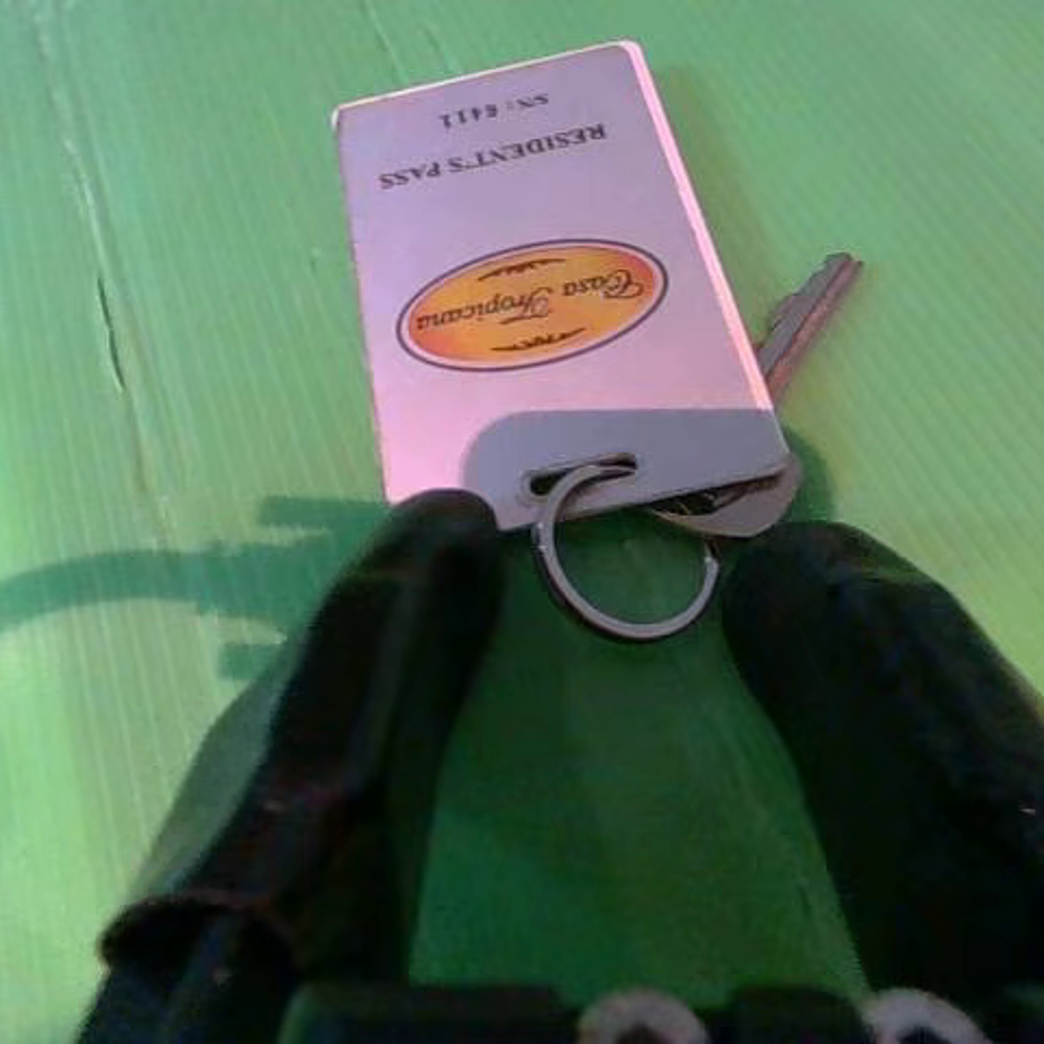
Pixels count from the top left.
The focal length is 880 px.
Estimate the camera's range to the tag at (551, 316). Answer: The depth is 119 mm.
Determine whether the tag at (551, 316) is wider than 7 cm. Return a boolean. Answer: false
